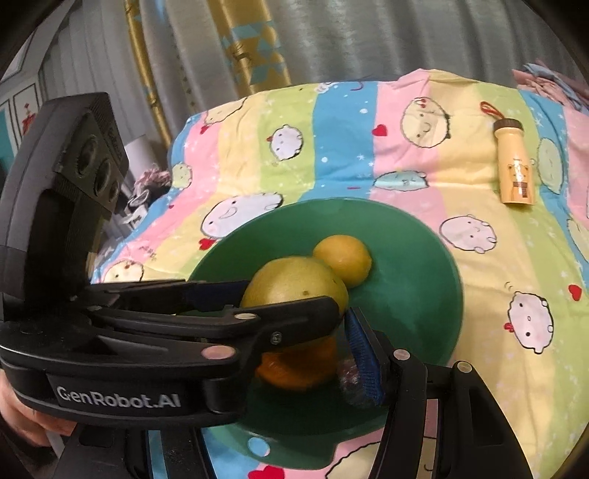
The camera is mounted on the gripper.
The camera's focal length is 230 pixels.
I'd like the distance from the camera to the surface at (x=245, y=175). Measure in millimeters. 501
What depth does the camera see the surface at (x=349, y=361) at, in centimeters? 14.6
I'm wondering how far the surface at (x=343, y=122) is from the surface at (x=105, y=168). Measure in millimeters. 395
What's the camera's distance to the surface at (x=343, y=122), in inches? 14.4
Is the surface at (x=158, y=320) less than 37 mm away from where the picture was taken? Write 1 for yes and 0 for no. 0
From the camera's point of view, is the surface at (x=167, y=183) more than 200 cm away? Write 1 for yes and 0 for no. 0
